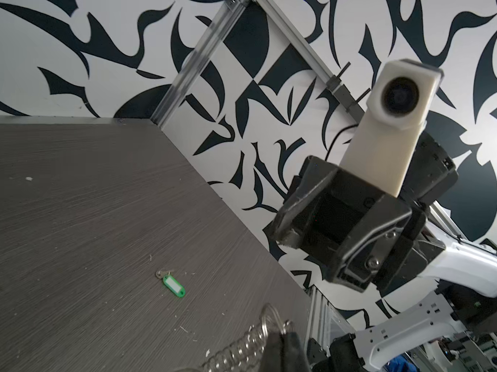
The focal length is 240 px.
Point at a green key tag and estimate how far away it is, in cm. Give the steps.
Position in the image: (171, 284)
Opposite edges: (164, 276), (184, 295)
Span in the image = √((184 − 164)² + (295 − 276)²) = 28 px
Real span ≈ 4.9 cm
Depth = focal length × real span / span in the image = 240 × 4.9 / 28 = 42.0 cm
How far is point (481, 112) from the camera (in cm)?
59.2
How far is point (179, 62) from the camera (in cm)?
67.4
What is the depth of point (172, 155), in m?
0.72
